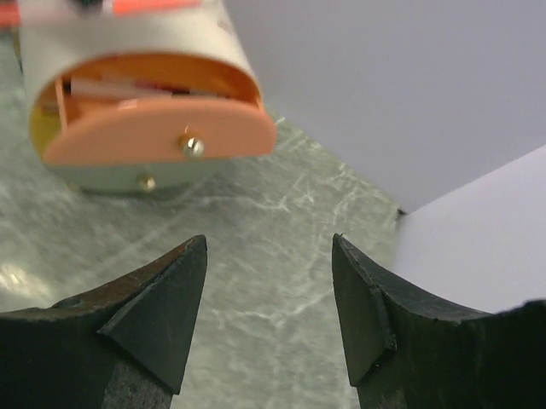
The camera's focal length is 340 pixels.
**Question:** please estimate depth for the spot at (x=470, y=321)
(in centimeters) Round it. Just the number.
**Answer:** 4

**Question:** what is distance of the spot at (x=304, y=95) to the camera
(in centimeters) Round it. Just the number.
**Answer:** 65

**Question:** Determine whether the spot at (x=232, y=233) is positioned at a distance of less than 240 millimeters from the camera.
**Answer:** nope

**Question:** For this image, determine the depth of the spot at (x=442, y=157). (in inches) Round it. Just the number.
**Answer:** 25

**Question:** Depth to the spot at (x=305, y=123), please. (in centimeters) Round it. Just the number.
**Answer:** 69

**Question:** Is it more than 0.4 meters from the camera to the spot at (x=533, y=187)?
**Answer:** yep

